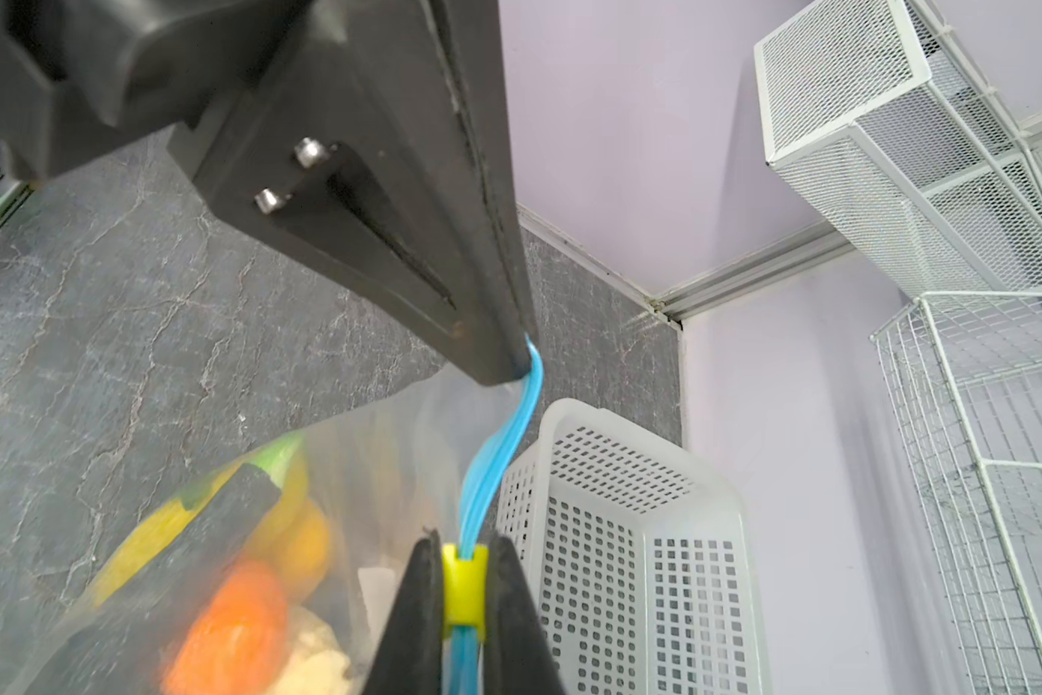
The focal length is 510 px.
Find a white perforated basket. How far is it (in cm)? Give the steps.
Position in the image: (881, 183)
Edges: (797, 14), (996, 290)
Apparent size = sqrt((996 - 797)^2 + (290 - 14)^2) = 340 px
Physical size: about 27.1 cm
Depth = focal length * physical size / apparent size = 510 * 27.1 / 340 = 40.6 cm
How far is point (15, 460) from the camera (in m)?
0.302
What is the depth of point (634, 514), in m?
0.533
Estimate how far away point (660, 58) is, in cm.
50.7
